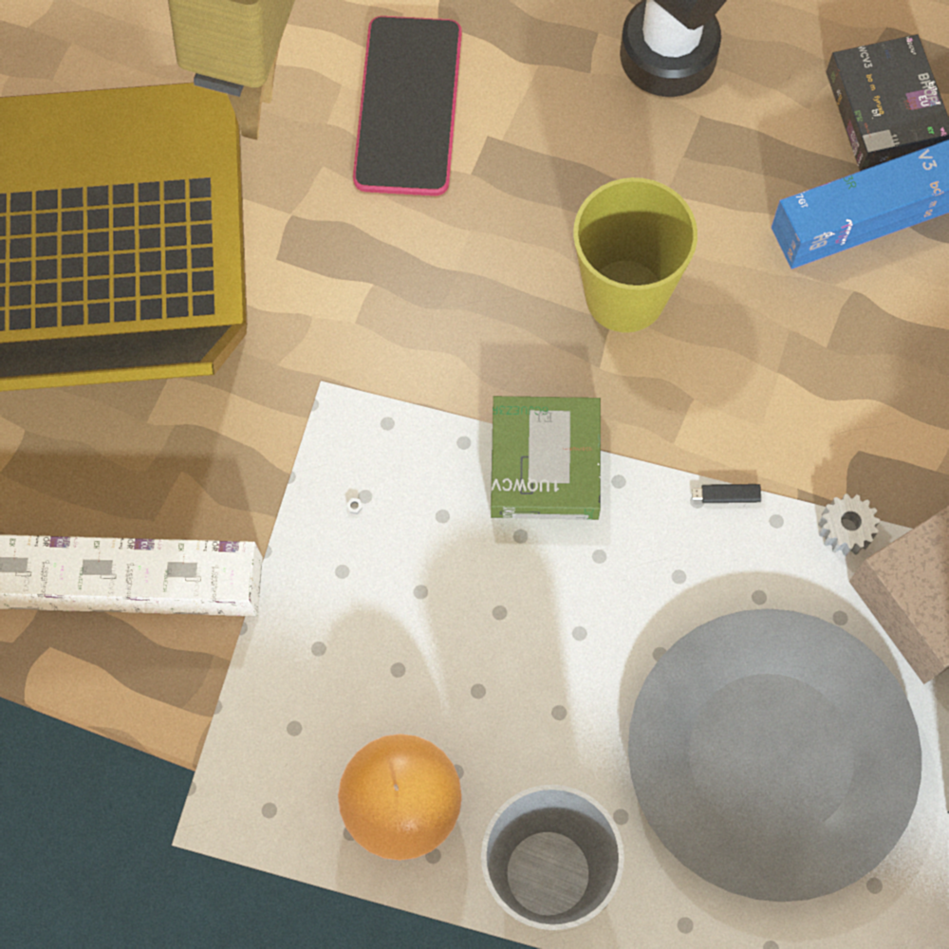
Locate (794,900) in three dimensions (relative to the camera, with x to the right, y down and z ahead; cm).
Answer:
(20.5, 27.2, 108.0)

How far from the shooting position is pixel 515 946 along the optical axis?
1.677 meters

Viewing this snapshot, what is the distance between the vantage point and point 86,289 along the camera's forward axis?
48.50 inches

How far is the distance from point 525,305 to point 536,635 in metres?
0.247

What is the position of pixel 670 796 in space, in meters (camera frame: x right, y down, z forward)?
(0.128, 0.211, 1.109)

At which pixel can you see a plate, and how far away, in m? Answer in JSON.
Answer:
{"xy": [774, 754], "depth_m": 1.124}

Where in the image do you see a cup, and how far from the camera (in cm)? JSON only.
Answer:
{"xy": [552, 857], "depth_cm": 110.6}

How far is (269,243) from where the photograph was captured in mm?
1254

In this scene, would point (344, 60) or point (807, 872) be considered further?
point (344, 60)

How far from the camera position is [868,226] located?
1.217 metres

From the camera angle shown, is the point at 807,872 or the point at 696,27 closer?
the point at 807,872

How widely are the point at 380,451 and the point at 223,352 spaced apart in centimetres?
15.8

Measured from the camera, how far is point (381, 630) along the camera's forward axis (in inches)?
45.65

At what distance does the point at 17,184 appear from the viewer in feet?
4.134

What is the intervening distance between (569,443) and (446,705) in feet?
0.652

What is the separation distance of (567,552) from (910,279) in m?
0.328

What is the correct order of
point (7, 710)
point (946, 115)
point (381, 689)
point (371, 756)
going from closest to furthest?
point (371, 756), point (381, 689), point (946, 115), point (7, 710)

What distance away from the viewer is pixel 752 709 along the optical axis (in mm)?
1134

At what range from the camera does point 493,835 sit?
101.4 centimetres
